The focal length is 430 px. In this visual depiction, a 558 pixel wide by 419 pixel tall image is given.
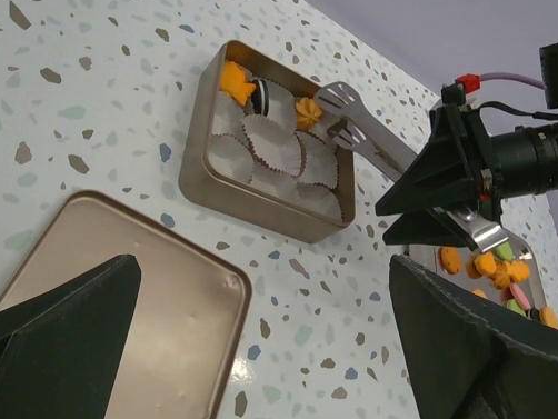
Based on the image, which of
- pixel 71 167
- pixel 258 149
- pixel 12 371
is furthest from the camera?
pixel 258 149

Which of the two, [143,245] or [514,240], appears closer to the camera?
[143,245]

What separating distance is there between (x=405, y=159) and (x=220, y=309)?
22.8cm

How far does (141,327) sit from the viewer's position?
356mm

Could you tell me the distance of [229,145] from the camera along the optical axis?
45.3 centimetres

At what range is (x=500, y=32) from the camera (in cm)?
74.5

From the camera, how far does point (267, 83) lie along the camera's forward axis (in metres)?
0.52

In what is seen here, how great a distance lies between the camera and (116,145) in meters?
0.41

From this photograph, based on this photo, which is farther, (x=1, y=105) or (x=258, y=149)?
(x=258, y=149)

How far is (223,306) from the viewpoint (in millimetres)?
404

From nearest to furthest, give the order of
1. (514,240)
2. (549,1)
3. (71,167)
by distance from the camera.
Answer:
(71,167), (549,1), (514,240)

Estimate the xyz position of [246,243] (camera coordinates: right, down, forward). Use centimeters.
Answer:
(-3.4, 3.5, 44.8)

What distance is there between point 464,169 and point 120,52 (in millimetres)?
357

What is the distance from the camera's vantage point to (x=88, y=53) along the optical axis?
0.43 m

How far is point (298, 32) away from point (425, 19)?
25.0 centimetres

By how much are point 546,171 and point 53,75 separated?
43.8cm

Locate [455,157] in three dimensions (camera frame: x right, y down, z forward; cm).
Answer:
(14.8, -4.4, 36.0)

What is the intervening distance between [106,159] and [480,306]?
0.37m

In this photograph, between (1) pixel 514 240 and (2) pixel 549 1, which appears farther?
(1) pixel 514 240

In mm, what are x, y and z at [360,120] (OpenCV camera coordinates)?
(85, -93, 449)

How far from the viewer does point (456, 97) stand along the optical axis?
421mm

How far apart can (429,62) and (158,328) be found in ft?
2.33

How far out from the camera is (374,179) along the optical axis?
2.025ft
